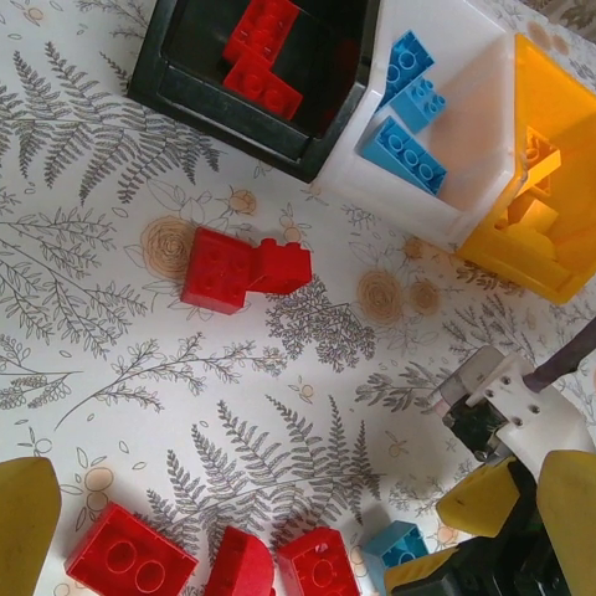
Operator: In gripper-forward terms, how far away is the orange bin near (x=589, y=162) from the tips in metres? Digits only.
Robot: 0.352
Operator: Which way should the end effector shift to line up with the orange bin, left or right?
Robot: right
